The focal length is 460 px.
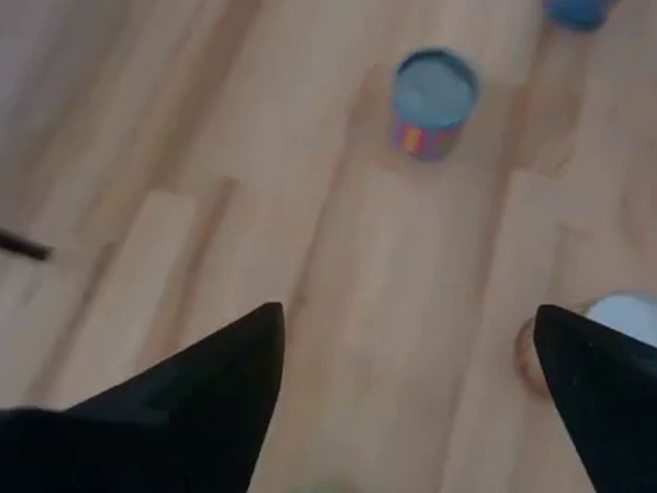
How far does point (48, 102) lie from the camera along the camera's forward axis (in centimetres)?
39.5

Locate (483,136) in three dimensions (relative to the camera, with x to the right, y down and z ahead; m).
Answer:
(0.132, -0.093, 0.373)

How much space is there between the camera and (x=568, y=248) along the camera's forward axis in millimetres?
346

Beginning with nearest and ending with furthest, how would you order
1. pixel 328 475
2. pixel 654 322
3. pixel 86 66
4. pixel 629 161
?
pixel 654 322 → pixel 328 475 → pixel 629 161 → pixel 86 66

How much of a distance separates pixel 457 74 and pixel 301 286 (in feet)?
0.645

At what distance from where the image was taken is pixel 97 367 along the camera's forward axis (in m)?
0.339

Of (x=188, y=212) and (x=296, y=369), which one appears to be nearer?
(x=296, y=369)

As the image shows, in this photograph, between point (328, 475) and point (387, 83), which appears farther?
point (387, 83)

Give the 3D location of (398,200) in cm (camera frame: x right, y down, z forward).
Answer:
(5.7, -3.7, 36.1)

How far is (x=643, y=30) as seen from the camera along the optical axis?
394 millimetres

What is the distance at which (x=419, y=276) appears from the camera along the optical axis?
346 mm

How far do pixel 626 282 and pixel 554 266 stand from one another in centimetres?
6.0

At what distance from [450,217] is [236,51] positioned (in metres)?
0.233

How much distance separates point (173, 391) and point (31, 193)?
377 mm

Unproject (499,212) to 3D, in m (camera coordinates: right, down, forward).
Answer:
(0.139, -0.028, 0.356)

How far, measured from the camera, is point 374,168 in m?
0.369

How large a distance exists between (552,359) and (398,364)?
24.6cm

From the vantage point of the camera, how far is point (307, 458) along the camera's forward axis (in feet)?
1.045

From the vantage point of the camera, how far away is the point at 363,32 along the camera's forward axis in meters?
0.402

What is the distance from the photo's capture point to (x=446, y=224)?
1.164ft

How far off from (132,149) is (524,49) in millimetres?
348

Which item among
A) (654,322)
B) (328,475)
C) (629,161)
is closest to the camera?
(654,322)

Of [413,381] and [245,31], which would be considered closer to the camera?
[413,381]
